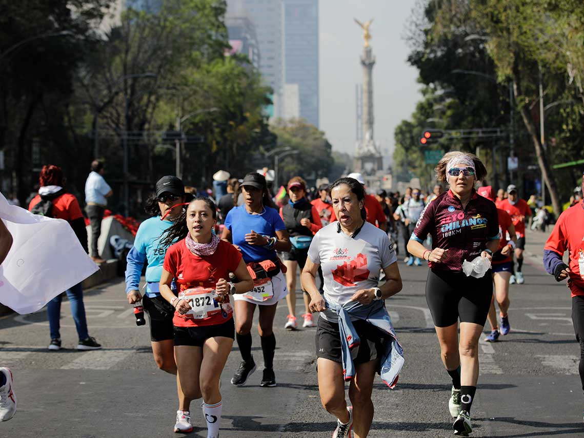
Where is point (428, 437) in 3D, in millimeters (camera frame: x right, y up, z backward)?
(862, -1377, -6078)

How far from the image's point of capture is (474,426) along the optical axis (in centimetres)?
640

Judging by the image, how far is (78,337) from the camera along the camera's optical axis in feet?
33.3

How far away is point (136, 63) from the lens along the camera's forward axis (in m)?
51.7

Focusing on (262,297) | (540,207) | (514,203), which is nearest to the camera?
(262,297)

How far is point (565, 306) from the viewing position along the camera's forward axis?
44.9ft

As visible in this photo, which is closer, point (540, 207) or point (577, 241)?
point (577, 241)

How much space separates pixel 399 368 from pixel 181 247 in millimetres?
1572

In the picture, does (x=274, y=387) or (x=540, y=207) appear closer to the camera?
(x=274, y=387)

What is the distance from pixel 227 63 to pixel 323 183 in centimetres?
5492

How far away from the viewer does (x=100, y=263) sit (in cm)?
1748

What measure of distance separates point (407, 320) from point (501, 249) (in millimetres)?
2385

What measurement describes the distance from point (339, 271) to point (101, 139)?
2222 inches

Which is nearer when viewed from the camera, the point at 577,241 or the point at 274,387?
the point at 577,241

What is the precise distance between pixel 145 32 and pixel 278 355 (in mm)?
45486

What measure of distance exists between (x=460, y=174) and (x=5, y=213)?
2899 mm

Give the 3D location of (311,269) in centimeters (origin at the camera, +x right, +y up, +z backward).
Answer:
(11, -29, -571)

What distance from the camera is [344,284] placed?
5.48 meters

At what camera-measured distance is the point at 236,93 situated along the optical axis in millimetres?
68186

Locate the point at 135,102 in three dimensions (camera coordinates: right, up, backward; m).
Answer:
(-8.74, 6.49, -54.37)

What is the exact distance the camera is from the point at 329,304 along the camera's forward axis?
5.53 metres

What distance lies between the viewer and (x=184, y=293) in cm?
584

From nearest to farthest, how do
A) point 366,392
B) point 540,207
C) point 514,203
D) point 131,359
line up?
point 366,392 → point 131,359 → point 514,203 → point 540,207
